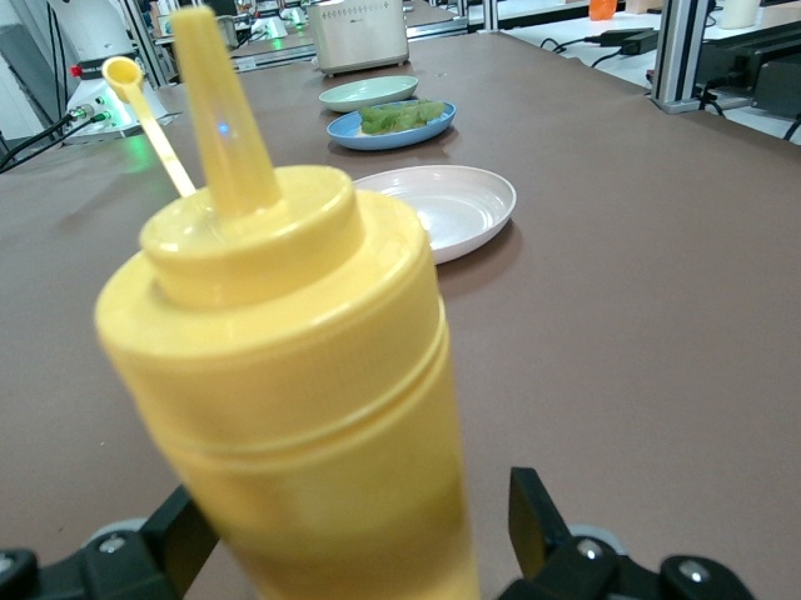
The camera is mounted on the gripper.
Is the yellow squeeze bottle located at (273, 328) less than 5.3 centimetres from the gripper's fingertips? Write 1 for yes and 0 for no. 0
